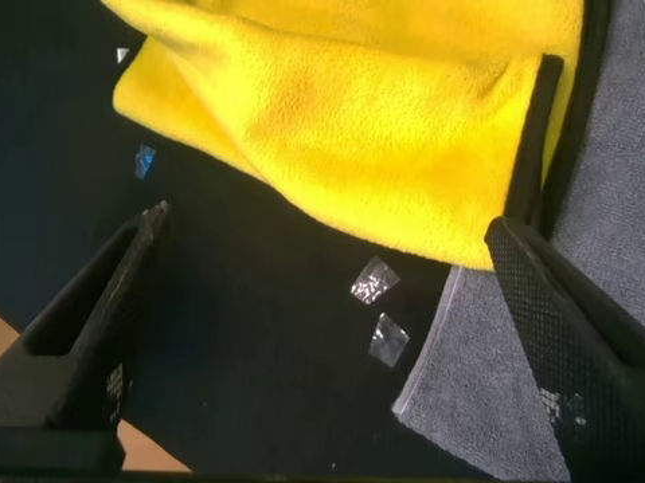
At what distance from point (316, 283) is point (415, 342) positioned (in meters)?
0.069

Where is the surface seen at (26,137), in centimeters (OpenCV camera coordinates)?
(-27.9, -9.8, 39.0)

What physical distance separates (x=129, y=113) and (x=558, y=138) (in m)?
0.260

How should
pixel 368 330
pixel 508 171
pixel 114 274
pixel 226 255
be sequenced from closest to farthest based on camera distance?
pixel 114 274 → pixel 508 171 → pixel 368 330 → pixel 226 255

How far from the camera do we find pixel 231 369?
1.027 feet

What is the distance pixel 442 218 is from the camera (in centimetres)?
19.8

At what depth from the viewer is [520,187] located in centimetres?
18.9

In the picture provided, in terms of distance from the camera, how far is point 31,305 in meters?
0.413

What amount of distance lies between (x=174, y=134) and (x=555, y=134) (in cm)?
21.8

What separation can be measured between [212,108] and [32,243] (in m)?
0.291

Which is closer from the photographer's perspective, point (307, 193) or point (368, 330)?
point (307, 193)

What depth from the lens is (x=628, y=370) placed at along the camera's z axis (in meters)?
0.080

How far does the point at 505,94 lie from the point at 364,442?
0.211 metres

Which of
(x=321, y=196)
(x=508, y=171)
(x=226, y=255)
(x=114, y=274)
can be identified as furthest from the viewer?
(x=226, y=255)

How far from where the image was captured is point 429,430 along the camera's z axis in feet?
0.804

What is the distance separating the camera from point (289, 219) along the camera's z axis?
0.921 ft

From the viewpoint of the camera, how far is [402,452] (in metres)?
0.262

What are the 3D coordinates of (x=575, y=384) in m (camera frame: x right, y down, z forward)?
(0.051, 0.029, 0.091)

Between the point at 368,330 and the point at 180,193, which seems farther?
the point at 180,193

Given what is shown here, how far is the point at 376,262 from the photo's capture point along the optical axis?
0.259m

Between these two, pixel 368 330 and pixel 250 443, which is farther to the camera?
pixel 250 443

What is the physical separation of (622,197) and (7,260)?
20.11 inches

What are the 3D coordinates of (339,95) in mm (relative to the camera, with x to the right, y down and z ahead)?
(7, -68, 206)
